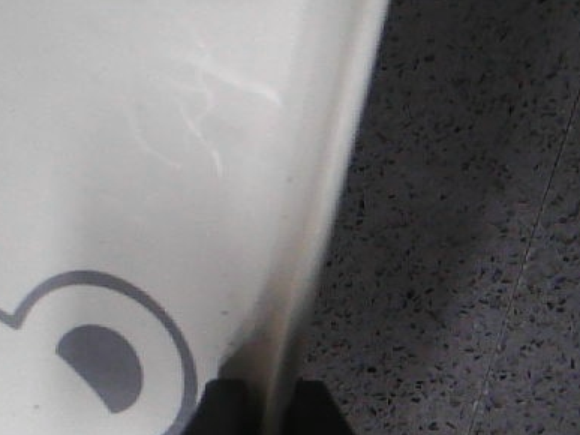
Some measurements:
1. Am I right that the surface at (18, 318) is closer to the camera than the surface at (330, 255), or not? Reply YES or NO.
YES
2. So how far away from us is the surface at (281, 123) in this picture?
4.7 inches, roughly.
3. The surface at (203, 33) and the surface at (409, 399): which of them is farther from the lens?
The surface at (409, 399) is the more distant one.
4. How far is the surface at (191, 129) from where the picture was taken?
Around 4.8 inches.
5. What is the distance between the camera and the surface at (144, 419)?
Approximately 5.1 inches.
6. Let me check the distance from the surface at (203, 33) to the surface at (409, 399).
Just about 6.6 inches.
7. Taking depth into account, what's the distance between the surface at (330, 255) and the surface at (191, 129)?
The distance is about 5.4 inches.
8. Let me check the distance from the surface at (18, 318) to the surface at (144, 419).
About 1.2 inches, straight-line.
